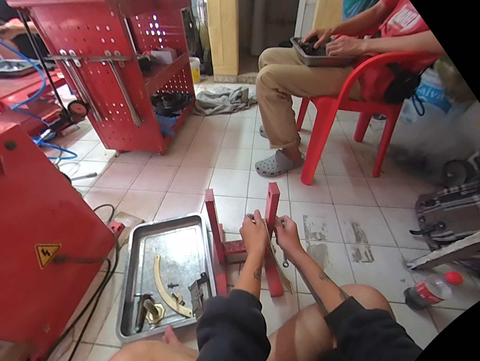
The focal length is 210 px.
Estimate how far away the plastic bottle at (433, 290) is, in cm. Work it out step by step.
Endpoints: (405, 303), (462, 276)
True size ≈ 17.9 cm
Size in the image = √((462 − 405)² + (303 − 276)²) = 63 px
Distance = focal length × true size ÷ size in the image = 210 × 17.9 ÷ 63 = 59.7 cm
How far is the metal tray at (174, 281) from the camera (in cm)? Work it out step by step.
Endpoints: (160, 220), (160, 333)
True size ≈ 41.0 cm
Size in the image = 333 − 220 = 113 px
Distance = focal length × true size ÷ size in the image = 210 × 41.0 ÷ 113 = 76.2 cm
